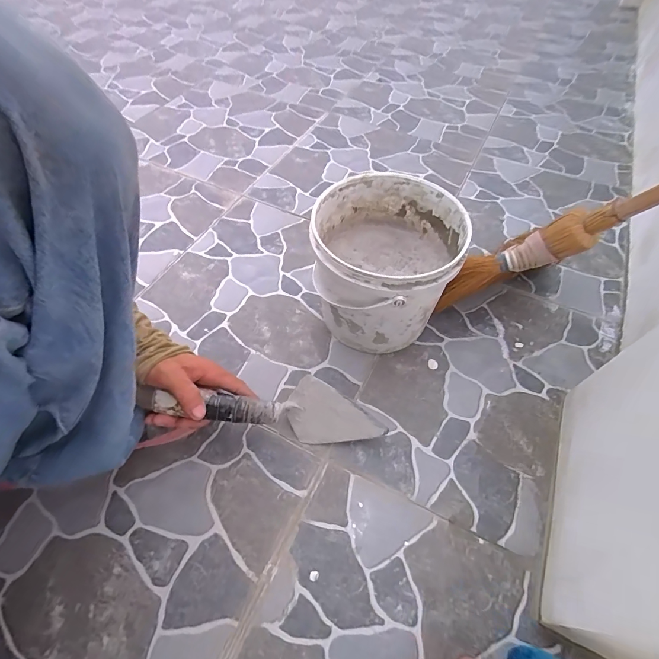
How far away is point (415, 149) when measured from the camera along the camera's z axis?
935mm

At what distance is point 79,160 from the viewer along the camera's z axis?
179 mm

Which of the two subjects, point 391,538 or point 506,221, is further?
point 506,221

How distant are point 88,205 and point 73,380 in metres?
0.15

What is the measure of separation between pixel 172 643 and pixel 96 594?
9.9 centimetres

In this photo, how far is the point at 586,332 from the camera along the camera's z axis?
0.61 m

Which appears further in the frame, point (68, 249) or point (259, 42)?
point (259, 42)

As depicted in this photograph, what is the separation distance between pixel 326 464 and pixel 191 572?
0.19 metres

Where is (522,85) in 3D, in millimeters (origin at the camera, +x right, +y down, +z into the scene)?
(591, -745, 1141)

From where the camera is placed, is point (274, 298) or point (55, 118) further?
point (274, 298)

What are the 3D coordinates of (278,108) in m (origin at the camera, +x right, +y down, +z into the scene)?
(-0.139, -0.600, 1.013)

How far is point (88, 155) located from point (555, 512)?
56.0cm

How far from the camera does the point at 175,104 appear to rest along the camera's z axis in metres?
1.02

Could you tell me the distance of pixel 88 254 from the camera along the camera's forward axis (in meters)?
0.21

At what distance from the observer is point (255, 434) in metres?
0.50

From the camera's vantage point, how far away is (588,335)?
0.60 meters

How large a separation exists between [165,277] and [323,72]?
881 mm

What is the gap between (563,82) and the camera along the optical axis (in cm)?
120.3

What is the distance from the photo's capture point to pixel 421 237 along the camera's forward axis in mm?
574

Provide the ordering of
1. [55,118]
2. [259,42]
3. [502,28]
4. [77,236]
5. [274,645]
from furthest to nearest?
[502,28] > [259,42] > [274,645] > [77,236] > [55,118]

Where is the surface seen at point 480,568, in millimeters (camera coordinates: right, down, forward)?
(169, 266, 416)

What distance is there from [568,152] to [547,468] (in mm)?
851

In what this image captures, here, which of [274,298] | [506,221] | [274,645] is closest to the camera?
[274,645]
